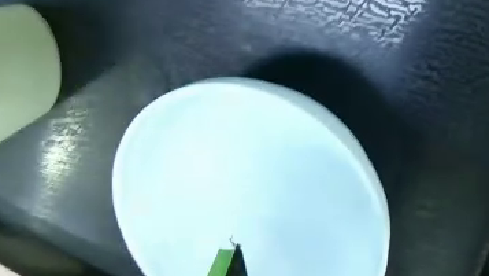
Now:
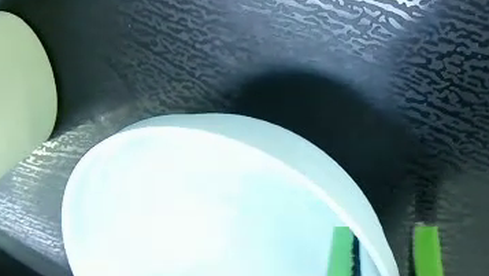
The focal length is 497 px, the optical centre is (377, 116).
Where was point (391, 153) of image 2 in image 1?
[378, 113]
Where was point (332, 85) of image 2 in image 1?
[329, 61]
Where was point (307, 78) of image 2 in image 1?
[309, 57]
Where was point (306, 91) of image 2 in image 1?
[309, 67]
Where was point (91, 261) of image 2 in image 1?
[136, 210]
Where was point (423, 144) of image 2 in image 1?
[404, 105]
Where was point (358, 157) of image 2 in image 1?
[352, 119]
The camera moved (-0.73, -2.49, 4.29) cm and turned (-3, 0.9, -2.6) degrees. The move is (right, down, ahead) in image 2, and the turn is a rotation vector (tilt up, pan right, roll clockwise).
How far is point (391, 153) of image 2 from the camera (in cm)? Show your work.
Same point in image 1: (378, 113)
Lens distortion: small
Corrected for the turn = (378, 113) rotated by (3, -0.9, 2.6) degrees = (371, 87)
Parallax in y = 87 - 153 = -66 px
Pixels from centre = 87 - 116 = -29 px
Depth = (focal length * move down - pixels from centre * move ahead) / parallax = (497 * (-2.49) - (-29) * 4.29) / (-66) = (-1237.53 - (-124.41)) / (-66) = -1113.12 / (-66) = 16.9 cm
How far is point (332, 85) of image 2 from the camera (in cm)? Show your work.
Same point in image 1: (329, 61)
Lens distortion: small
Corrected for the turn = (329, 61) rotated by (3, -0.9, 2.6) degrees = (324, 32)
Parallax in y = 32 - 85 = -53 px
Pixels from centre = 32 - 116 = -84 px
Depth = (focal length * move down - pixels from centre * move ahead) / parallax = (497 * (-2.49) - (-84) * 4.29) / (-53) = (-1237.53 - (-360.36)) / (-53) = -877.17 / (-53) = 16.6 cm
